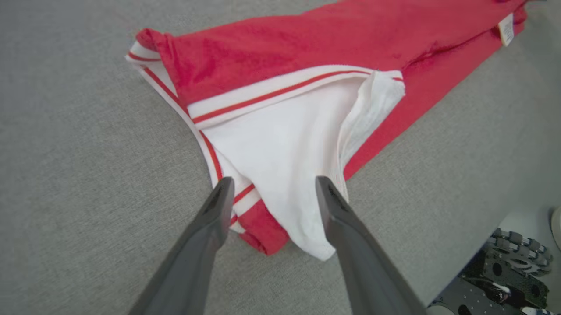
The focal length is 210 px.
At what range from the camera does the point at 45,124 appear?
147 millimetres

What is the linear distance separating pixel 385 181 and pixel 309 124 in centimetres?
8.2

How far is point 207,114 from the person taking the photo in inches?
5.84

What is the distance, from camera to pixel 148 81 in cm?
15.7

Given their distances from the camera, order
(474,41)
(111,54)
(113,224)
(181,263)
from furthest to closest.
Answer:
(474,41) > (111,54) > (113,224) > (181,263)

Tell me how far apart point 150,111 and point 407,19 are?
248 millimetres

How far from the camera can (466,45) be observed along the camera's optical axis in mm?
223

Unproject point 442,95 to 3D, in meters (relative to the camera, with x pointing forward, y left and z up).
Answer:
(0.208, -0.161, 0.072)

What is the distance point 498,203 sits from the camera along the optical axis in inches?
8.10

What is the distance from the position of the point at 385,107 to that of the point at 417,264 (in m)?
0.130

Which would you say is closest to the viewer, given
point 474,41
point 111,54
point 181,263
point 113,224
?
point 181,263

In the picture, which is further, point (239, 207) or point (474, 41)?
point (474, 41)

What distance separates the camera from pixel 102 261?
13.1cm

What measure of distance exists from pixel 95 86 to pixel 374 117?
0.209m

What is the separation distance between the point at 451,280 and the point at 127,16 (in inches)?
14.45

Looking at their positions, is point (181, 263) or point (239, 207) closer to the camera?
point (181, 263)

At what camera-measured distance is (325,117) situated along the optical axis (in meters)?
0.166

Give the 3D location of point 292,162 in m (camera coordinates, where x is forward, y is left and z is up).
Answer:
(0.154, -0.009, 0.004)

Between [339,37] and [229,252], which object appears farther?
[339,37]

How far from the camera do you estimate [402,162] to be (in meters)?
0.189

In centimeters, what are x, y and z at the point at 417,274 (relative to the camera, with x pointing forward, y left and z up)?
(17.0, -11.1, -8.7)

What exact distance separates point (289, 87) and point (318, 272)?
141 mm

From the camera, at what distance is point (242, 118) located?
15.7cm
